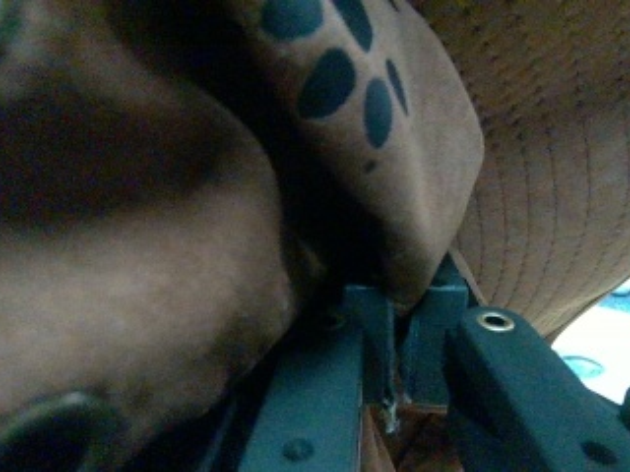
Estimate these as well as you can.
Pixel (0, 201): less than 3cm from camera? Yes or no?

No

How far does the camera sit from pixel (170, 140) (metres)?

Approximately 0.057m

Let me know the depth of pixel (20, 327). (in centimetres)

Approximately 4.6cm

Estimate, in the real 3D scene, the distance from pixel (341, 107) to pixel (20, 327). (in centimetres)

Approximately 4.5cm

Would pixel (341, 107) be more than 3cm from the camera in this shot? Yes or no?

Yes

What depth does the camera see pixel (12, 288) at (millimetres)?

Approximately 47mm

